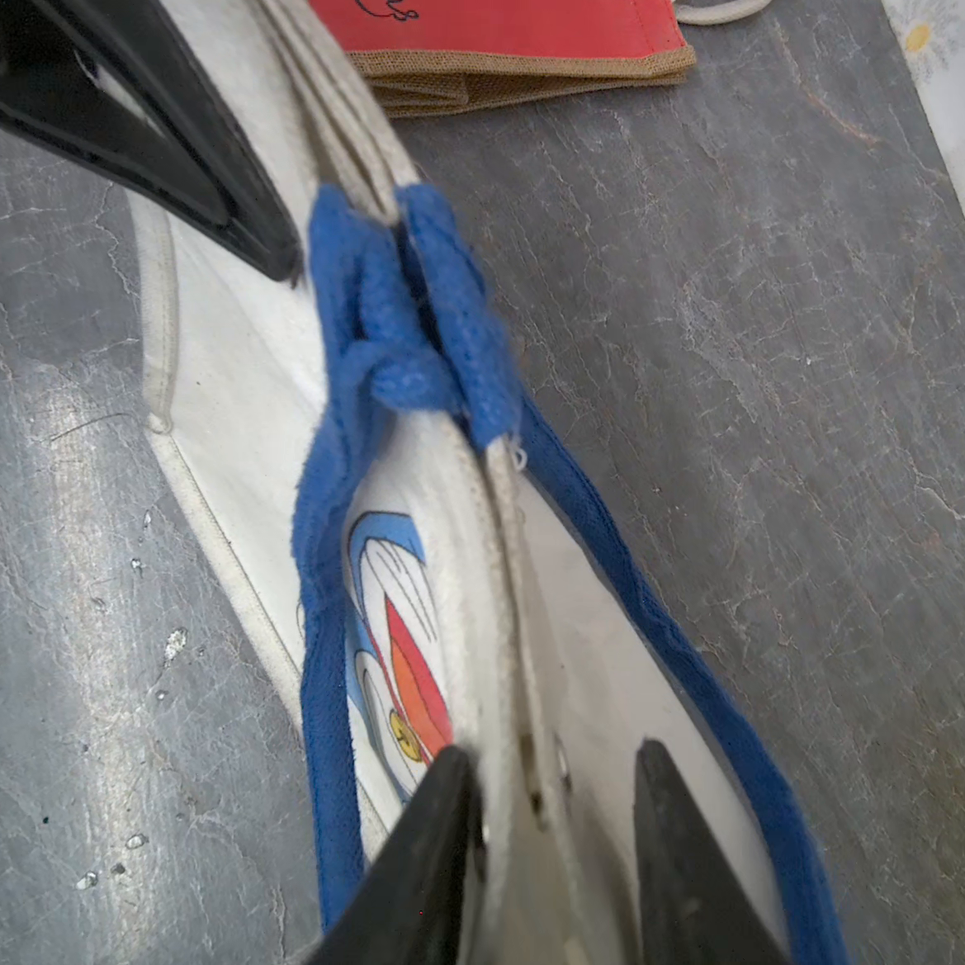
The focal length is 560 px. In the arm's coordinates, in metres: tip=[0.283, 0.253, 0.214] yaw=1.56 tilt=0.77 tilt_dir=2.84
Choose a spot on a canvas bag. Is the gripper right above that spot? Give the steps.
Canvas bag: at (361, 399)
Going straight down, the gripper lands at: (545, 783)
Offset right in the picture: about -0.036 m
Offset up in the picture: about 0.058 m
Picture right, in the arm's axes = (cos(yaw), sin(yaw)) = (cos(1.56), sin(1.56)) = (0.011, 1.000)
Picture up, in the arm's axes = (-sin(yaw), cos(yaw)) = (-1.000, 0.011)
Move = offset right * picture right + offset up * picture up = -0.036 * (0.011, 1.000) + 0.058 * (-1.000, 0.011) = (-0.058, -0.035) m
Target = tip + move = (0.283, 0.253) + (-0.058, -0.035) = (0.225, 0.218) m
Distance to move = sqrt((-0.058)^2 + (-0.035)^2) = 0.068 m
Lined up (within 0.02 m)? 0.068 >= 0.02, so no
